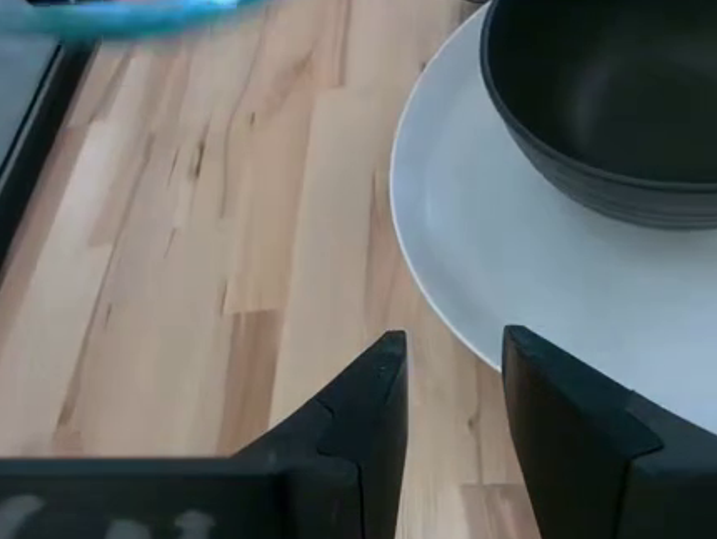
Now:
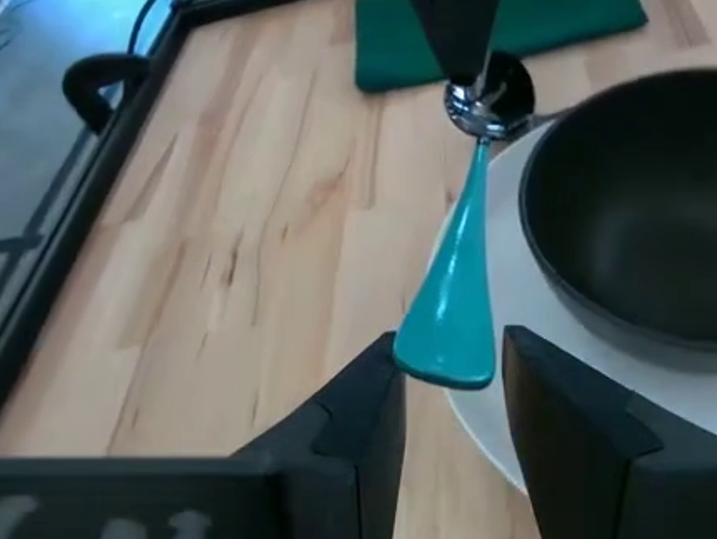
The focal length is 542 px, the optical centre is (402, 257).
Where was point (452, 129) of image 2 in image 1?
out of view
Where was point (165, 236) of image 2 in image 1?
[132, 132]
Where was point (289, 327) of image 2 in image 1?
[257, 216]
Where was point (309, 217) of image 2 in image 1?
[277, 102]
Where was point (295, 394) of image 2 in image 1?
[264, 282]
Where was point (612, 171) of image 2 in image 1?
[596, 17]
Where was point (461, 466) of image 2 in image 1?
[429, 343]
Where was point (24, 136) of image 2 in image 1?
[18, 61]
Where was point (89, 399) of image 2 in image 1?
[63, 298]
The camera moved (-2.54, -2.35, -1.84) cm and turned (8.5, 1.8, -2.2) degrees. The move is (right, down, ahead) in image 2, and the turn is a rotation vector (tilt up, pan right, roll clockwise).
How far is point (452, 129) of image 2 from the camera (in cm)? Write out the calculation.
In image 1: out of view, so can't triangulate
Depth ≈ 40.1 cm
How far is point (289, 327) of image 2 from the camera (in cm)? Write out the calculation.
In image 1: (257, 216)
Lens distortion: small
Corrected for the turn = (257, 216) rotated by (-8.5, -1.8, 2.2) degrees = (239, 291)
Parallax in x = 239 - 289 = -50 px
Pixels from centre = 239 - 402 = -163 px
Depth = (focal length · move right - pixels from centre · move ahead) / parallax = (542 · (-2.54) - (-163) · (-1.84)) / (-50) = (-1376.68 - 299.92) / (-50) = -1676.6 / (-50) = 33.5 cm
